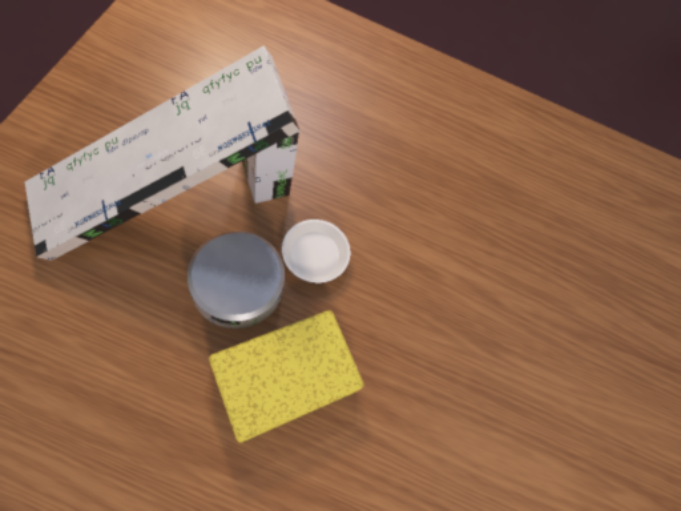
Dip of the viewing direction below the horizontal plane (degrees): 65
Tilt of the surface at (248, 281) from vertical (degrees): 90
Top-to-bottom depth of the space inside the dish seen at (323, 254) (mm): 10
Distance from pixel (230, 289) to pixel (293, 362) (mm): 83
